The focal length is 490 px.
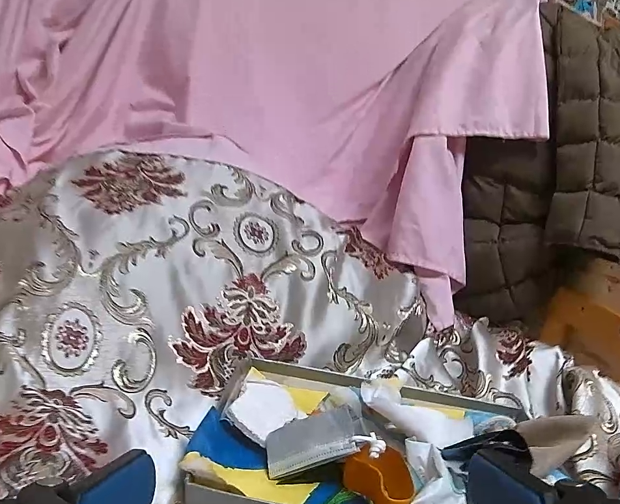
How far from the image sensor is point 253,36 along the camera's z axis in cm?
98.6

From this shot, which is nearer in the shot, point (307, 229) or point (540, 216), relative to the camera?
point (307, 229)

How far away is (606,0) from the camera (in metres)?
1.228

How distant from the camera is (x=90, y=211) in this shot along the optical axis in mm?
592

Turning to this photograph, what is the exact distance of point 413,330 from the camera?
2.274 feet

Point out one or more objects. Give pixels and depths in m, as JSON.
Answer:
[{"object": "grey folded pouch", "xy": [312, 441], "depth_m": 0.397}, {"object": "brown quilted jacket", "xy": [585, 148], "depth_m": 0.702}, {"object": "orange cup", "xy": [381, 484], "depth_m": 0.346}, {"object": "patterned satin bedspread", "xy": [45, 311], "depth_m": 0.464}, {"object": "pink sheet", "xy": [241, 51], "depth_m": 0.980}]

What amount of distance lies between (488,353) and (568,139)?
398mm

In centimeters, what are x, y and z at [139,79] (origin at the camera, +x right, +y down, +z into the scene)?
(-36.3, -38.5, 96.7)

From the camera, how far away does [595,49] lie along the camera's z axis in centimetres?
74.2

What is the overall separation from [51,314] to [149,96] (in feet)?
2.112

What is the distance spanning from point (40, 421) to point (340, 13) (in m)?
1.012

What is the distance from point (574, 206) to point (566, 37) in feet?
1.167

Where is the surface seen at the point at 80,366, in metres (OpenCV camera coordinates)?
(-0.235, 0.109, 0.449)

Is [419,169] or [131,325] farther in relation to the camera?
[419,169]

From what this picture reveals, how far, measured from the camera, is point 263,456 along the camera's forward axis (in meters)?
0.425

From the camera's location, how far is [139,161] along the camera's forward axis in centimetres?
72.1

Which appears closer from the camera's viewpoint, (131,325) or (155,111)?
(131,325)

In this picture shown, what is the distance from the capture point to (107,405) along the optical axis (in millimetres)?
423
